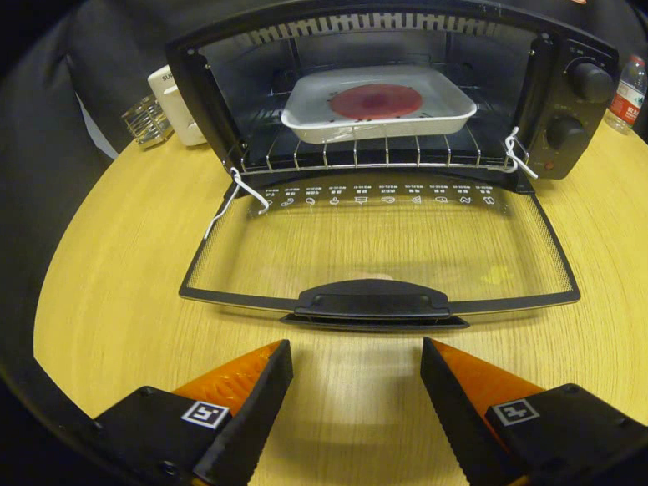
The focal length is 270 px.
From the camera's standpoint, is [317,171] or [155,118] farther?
[155,118]

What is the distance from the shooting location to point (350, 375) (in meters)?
0.161

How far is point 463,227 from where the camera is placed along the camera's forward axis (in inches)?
7.60

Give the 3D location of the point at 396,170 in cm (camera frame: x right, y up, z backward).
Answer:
(6.0, 7.0, -21.8)

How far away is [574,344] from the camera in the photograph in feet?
0.414

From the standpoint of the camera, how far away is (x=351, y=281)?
0.156 metres

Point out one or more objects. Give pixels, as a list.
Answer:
- white tray (320, 118)
- toaster oven (395, 89)

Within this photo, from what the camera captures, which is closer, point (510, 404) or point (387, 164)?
point (510, 404)

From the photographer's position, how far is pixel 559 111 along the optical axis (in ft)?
0.406

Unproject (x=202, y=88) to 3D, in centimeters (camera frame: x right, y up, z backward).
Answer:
(-8.7, 11.8, -14.3)

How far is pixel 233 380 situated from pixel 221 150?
7.25 inches

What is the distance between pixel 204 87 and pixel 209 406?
7.94 inches

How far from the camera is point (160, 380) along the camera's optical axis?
0.182m

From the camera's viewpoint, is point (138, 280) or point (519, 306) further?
point (138, 280)

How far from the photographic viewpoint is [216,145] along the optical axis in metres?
0.192

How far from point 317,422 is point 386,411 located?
0.155ft

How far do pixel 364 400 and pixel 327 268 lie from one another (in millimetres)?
111

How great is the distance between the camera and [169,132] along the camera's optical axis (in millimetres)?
384
